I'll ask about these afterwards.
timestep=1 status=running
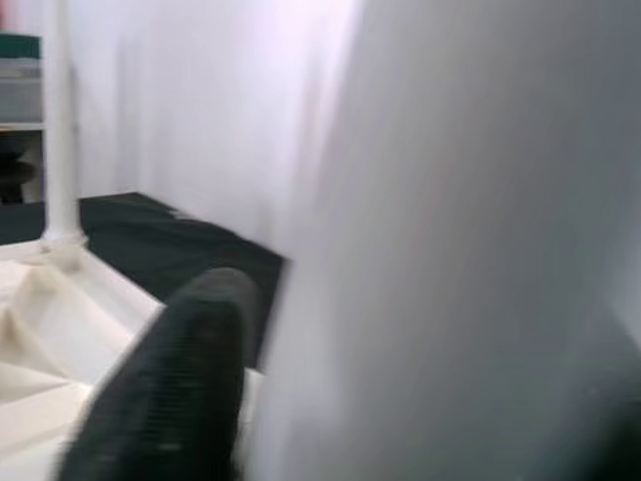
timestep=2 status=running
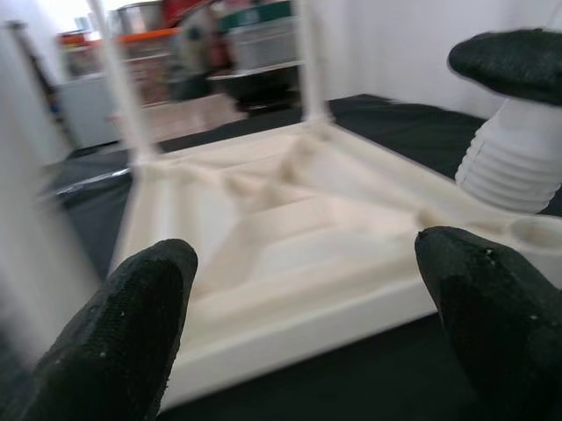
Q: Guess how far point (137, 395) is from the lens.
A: 0.065 m
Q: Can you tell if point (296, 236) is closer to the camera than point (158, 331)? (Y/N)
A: N
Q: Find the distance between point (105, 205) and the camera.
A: 0.523 m
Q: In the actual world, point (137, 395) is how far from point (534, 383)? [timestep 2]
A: 0.069 m
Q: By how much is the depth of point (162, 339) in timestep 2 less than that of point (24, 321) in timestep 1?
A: 0.439 m
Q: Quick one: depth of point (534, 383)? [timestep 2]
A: 0.060 m
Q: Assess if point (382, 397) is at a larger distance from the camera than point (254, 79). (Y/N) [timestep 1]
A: N
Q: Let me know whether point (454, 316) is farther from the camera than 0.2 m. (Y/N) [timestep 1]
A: N
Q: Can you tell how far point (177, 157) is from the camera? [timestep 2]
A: 0.566 m
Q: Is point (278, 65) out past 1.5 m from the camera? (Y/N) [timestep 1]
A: N
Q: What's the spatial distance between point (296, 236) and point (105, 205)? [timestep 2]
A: 0.338 m
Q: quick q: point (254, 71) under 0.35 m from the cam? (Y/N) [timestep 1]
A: N
